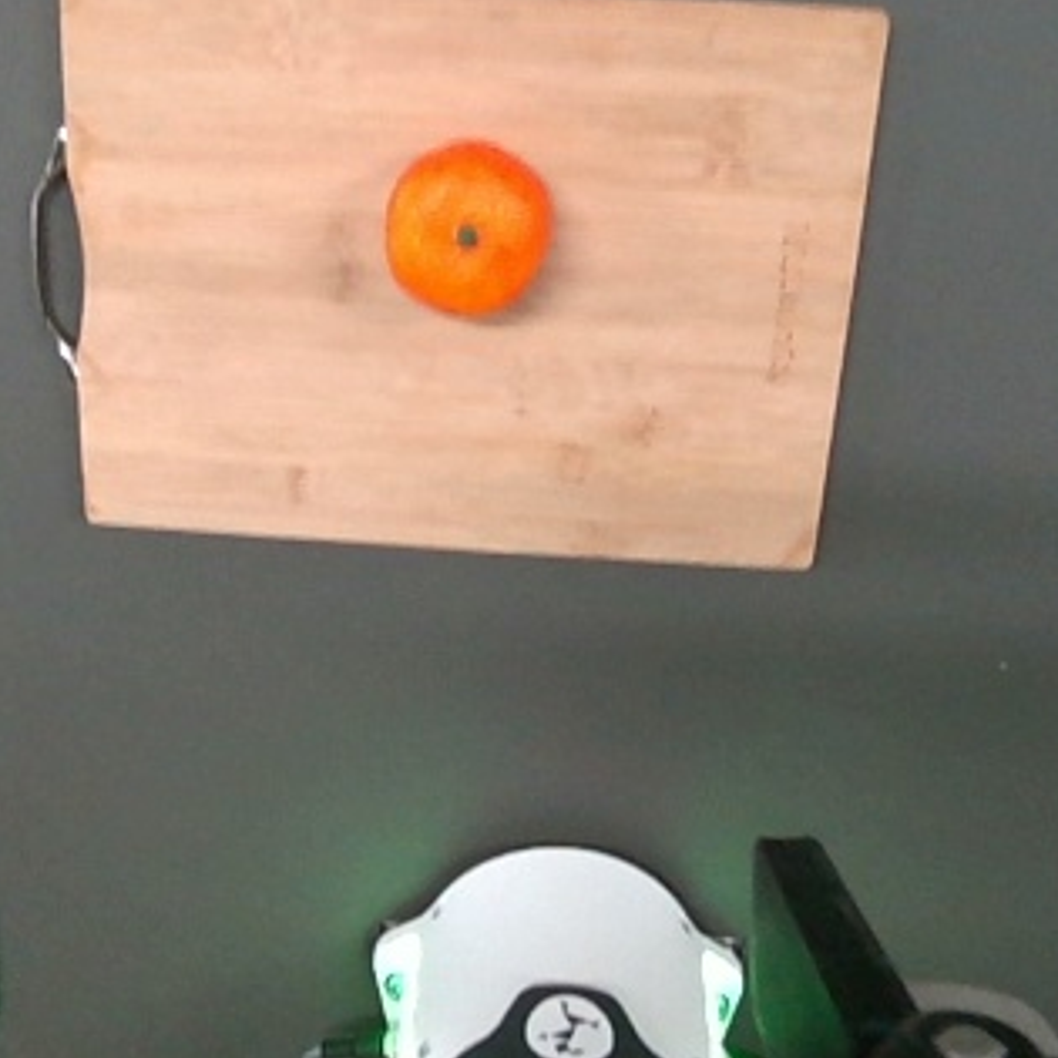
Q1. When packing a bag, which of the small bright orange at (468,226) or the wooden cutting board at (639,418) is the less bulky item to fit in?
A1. the small bright orange

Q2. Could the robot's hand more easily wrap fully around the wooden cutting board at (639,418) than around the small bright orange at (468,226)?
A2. no

